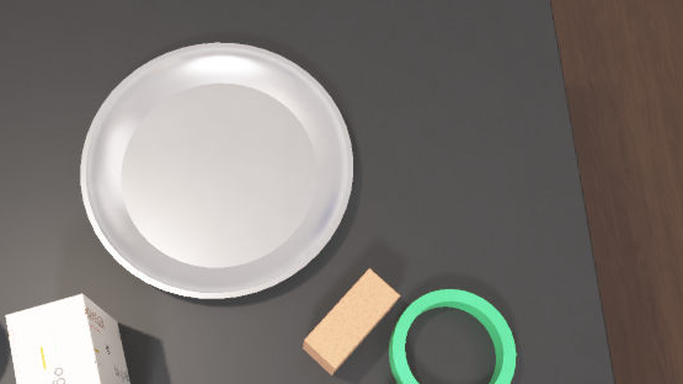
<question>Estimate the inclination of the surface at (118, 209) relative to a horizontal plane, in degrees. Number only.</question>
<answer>26</answer>
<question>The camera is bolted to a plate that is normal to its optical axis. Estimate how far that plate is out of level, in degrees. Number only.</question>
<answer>19</answer>
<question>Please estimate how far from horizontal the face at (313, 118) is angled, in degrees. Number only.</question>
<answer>29</answer>
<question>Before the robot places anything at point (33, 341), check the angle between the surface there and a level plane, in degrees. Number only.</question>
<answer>0</answer>
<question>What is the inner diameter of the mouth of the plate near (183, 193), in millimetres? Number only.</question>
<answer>219</answer>
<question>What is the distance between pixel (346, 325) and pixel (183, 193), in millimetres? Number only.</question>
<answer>184</answer>
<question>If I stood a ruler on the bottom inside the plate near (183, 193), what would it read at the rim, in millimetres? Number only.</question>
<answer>21</answer>
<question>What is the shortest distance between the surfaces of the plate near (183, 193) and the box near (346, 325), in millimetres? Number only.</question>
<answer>40</answer>
